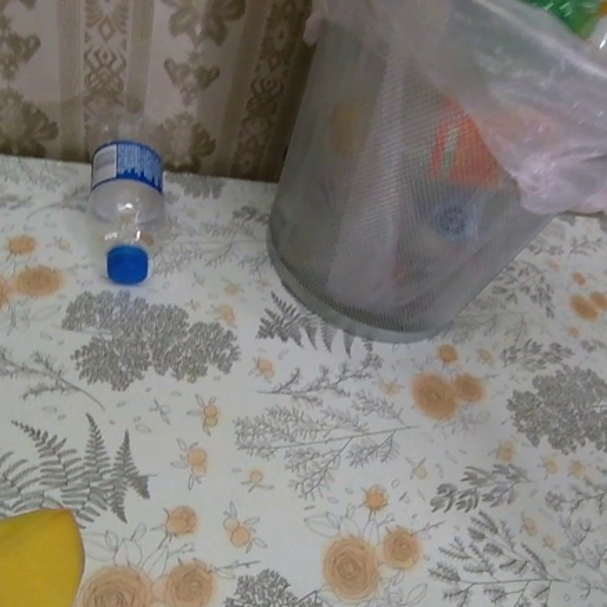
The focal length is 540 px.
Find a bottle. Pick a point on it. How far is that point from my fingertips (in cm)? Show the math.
Where the fingertips would meet: at (349, 531), depth ≈ 9.4 cm
Bottle: at (126, 204), depth ≈ 42.0 cm
Forward = object depth − fingertip depth = 42.0 − 9.4 = 32.6 cm
Right of the fingertips ≈ -16.7 cm
Down from the fingertips ≈ -13.5 cm
Distance = √(forward² + right² + down²) = √(32.6² + (-16.7)² + (-13.5)²) = 39.0 cm
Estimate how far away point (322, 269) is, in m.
0.451
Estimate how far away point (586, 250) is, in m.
0.735
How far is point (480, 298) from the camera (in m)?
0.586
